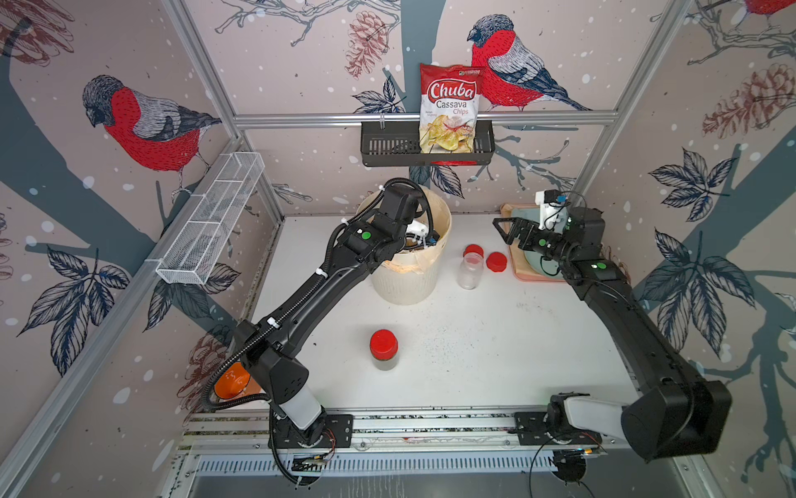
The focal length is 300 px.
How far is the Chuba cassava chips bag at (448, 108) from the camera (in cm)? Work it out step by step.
True span: about 17.1 cm
Opposite edges: (419, 108), (477, 108)
Span in pixels = 477 - 419 = 58 px
Depth = focal length * true span / span in pixels = 300 * 17.1 / 58 = 88.4 cm
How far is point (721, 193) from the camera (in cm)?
66.3
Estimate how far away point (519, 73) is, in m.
0.89
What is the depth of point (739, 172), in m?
0.62
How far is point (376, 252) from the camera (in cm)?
50.2
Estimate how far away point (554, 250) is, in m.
0.65
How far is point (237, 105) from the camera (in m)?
0.94
